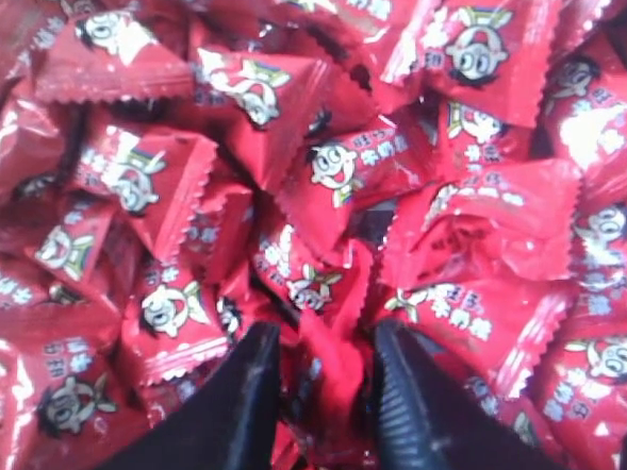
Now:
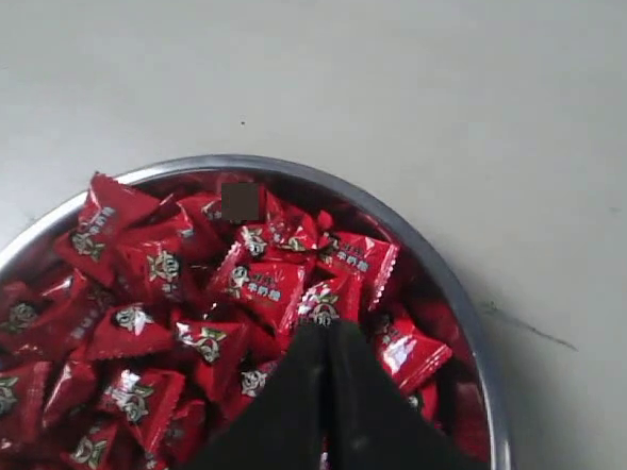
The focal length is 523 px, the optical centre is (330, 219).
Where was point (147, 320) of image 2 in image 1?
[144, 39]
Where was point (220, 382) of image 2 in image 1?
[277, 160]
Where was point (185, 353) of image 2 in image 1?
[216, 105]
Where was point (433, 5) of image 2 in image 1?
out of view
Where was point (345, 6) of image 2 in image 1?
out of view
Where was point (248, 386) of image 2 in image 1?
[324, 170]
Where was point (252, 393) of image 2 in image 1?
[331, 182]
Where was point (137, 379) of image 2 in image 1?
[134, 141]
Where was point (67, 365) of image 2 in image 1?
[10, 107]
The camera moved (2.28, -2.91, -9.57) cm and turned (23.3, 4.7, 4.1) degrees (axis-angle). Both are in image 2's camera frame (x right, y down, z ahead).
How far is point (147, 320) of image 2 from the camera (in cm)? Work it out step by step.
Match in image 1: (144, 39)
Lens distortion: small
Corrected for the turn = (144, 39) rotated by (-23.3, -4.7, -4.1) degrees = (99, 271)
Parallax in y = 271 - 320 = -49 px
Pixels from centre = 271 - 219 = 52 px
Depth = (focal length * move down - pixels from centre * move ahead) / parallax = (523 * (-2.91) - 52 * (-9.57)) / (-49) = (-1521.93 - (-497.64)) / (-49) = -1024.29 / (-49) = 20.9 cm
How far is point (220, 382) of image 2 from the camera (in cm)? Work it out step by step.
Match in image 1: (277, 160)
Lens distortion: small
Corrected for the turn = (277, 160) rotated by (-23.3, -4.7, -4.1) degrees = (233, 384)
Parallax in x = 233 - 220 = 13 px
Pixels from centre = 233 - 330 = -97 px
Depth = (focal length * move right - pixels from centre * move ahead) / parallax = (523 * 2.28 - (-97) * (-9.57)) / 13 = (1192.44 - 928.29) / 13 = 264.15 / 13 = 20.3 cm
